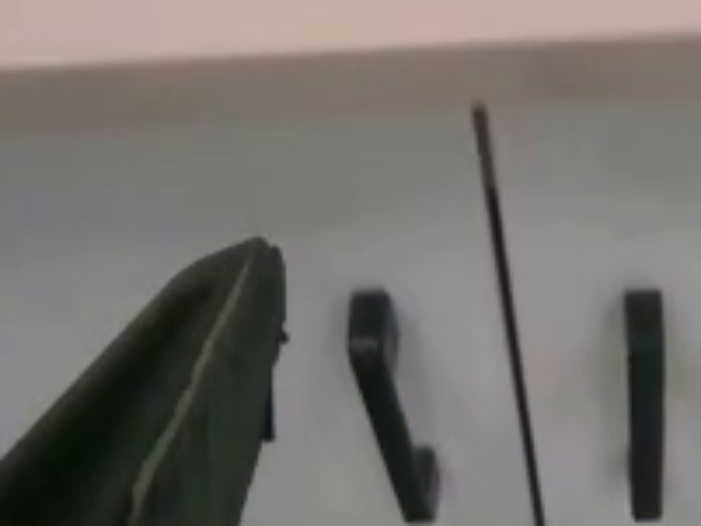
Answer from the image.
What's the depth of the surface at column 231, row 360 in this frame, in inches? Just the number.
4.5
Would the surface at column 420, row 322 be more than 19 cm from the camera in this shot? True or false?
True.
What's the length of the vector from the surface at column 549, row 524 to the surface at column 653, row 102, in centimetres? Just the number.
21.1
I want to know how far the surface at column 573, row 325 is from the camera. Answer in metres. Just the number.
0.339
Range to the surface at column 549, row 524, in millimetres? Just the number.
426
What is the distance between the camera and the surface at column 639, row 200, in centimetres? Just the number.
29.8
